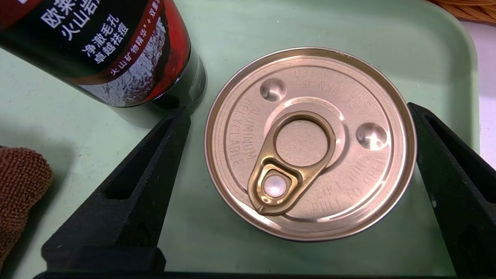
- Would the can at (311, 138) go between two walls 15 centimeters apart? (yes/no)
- yes
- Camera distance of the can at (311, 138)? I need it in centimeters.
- Somewhere near 8.1 centimeters.
